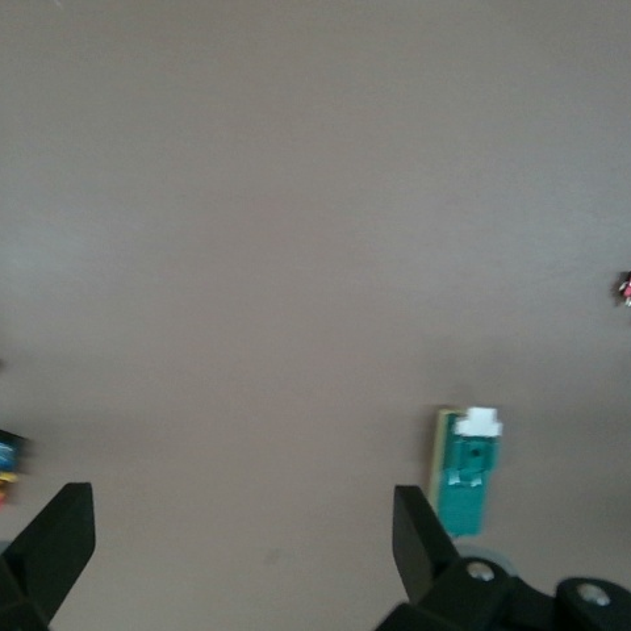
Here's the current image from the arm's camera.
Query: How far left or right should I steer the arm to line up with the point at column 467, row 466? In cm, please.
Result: right by 19.2
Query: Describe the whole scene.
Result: A mostly bare, greyish surface fills the view, with black gripper fingers reaching in from the bottom corners. A teal object with a white end lies near the right finger. Small, partly cut-off colourful items sit at the left and right edges.
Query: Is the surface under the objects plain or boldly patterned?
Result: Plain
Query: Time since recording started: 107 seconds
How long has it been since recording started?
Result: 107 seconds
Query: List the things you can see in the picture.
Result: Black gripper fingers, a teal and white object, a dark multicoloured item, a small pink or red item, a grey surface
